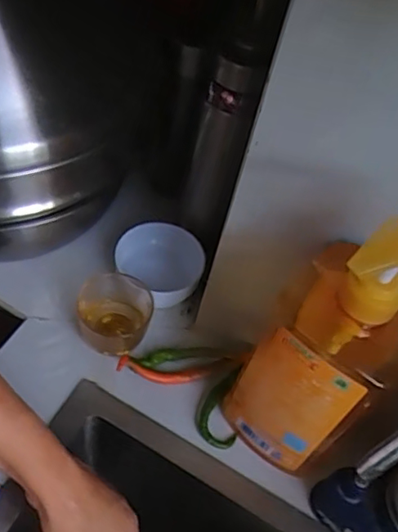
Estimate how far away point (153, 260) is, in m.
0.552
